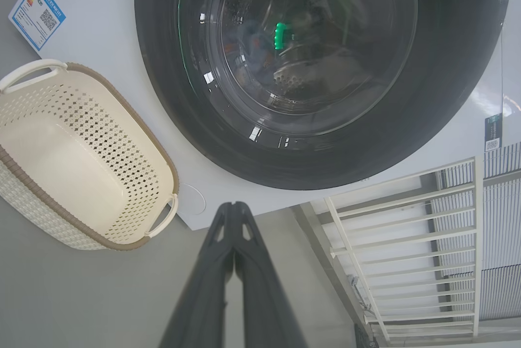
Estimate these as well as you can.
| true width of the basket | 28.9 centimeters |
| the washing machine depth from viewpoint | 41.0 centimeters |
| the blue label sticker at (39, 16) distance from the washing machine at (306, 96) | 48.4 centimeters |
